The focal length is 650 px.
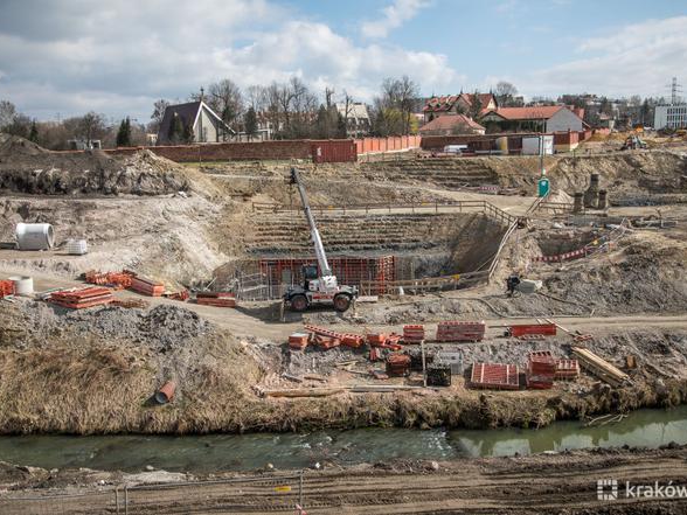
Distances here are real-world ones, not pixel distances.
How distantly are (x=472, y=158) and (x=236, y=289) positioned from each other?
97.0 ft

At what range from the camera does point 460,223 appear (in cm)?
4104

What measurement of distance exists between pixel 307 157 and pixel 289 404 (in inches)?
1542

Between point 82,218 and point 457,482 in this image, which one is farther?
point 82,218

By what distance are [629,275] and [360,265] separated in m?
14.7

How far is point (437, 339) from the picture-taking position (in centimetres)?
2423

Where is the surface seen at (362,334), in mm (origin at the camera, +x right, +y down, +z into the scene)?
(746, 2984, 25080)

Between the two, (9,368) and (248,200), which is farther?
(248,200)

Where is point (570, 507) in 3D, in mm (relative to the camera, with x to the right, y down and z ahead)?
(5093, 5604, 14533)

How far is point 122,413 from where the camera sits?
20284mm

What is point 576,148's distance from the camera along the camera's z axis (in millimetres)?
63510

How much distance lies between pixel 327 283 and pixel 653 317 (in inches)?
523

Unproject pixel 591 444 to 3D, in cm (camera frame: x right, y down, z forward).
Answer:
(732, 551, 1911)

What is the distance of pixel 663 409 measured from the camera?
20847mm

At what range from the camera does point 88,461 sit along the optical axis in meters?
18.5

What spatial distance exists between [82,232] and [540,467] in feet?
95.7

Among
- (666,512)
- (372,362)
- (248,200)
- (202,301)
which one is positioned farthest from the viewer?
(248,200)

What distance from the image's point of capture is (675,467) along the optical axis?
1617 centimetres

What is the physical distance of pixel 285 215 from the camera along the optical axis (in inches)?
1732

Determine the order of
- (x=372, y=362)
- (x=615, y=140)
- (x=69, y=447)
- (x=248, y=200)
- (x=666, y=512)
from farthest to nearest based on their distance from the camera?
(x=615, y=140), (x=248, y=200), (x=372, y=362), (x=69, y=447), (x=666, y=512)

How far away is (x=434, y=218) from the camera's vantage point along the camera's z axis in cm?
4173

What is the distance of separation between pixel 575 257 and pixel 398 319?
1155cm
